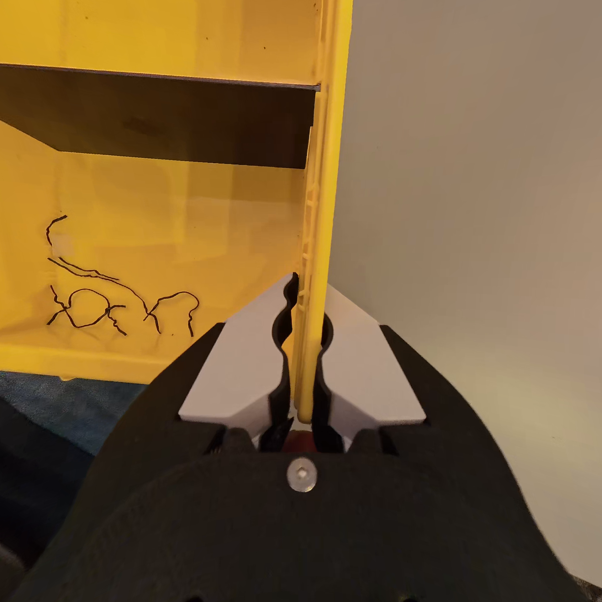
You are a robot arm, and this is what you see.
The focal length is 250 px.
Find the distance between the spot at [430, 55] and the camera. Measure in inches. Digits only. 7.1
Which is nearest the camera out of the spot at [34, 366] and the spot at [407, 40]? spot at [34, 366]
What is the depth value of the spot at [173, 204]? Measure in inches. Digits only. 7.0
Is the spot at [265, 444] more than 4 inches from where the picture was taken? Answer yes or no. Yes.
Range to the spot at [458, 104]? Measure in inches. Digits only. 7.1
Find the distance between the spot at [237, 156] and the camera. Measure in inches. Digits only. 6.5
